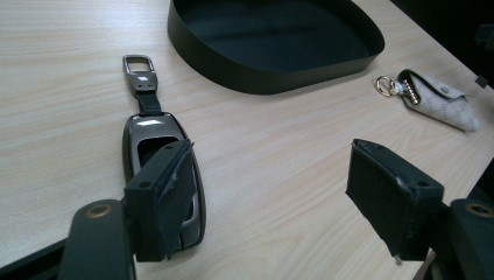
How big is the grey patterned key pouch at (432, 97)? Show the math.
Actual span ≈ 13.0 cm
Edges: (381, 76), (473, 115)
Span in the image = sqrt((473 - 381)^2 + (115 - 76)^2) = 100 px
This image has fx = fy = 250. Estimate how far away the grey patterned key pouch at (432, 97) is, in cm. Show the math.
Distance from the camera = focal length * actual span / span in the image = 250 * 13.0 / 100 = 32.5 cm
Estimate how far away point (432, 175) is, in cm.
26.3
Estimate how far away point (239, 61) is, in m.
0.249
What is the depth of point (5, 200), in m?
0.126
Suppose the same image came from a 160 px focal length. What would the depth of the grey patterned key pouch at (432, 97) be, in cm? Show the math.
Distance from the camera = focal length * actual span / span in the image = 160 * 13.0 / 100 = 20.8 cm
